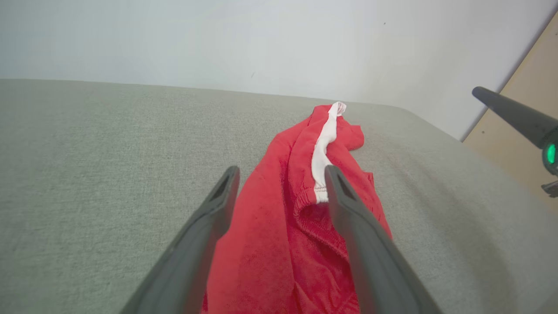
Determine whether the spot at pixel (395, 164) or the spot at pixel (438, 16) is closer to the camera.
The spot at pixel (395, 164)

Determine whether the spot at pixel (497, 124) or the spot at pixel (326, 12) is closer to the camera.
The spot at pixel (326, 12)

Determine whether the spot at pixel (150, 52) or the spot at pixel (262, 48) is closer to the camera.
The spot at pixel (150, 52)

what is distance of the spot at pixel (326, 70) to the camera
65.3 cm

